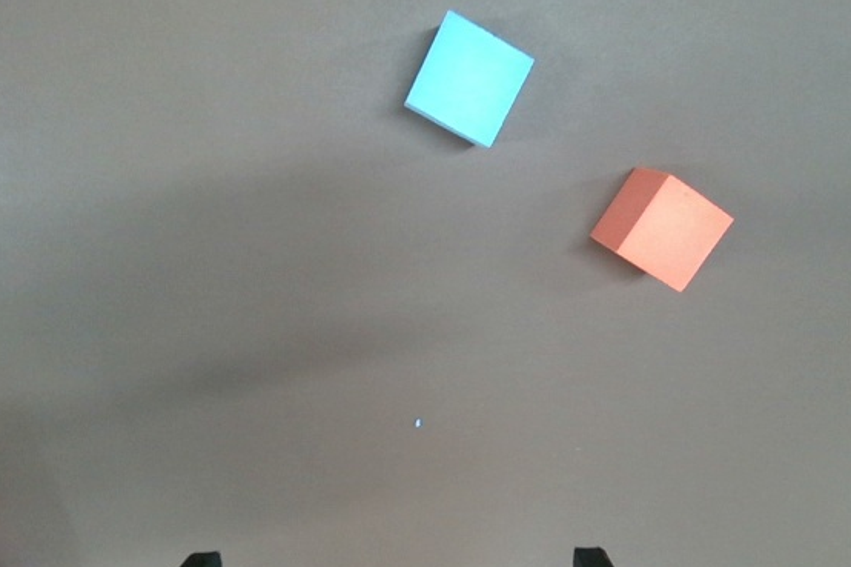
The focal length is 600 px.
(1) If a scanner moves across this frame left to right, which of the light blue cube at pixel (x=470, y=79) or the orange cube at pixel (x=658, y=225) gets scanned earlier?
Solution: the light blue cube
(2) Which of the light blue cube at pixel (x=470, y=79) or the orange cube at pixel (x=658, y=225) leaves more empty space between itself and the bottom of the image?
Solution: the light blue cube
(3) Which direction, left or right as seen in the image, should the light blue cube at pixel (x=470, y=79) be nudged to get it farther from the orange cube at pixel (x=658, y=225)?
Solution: left
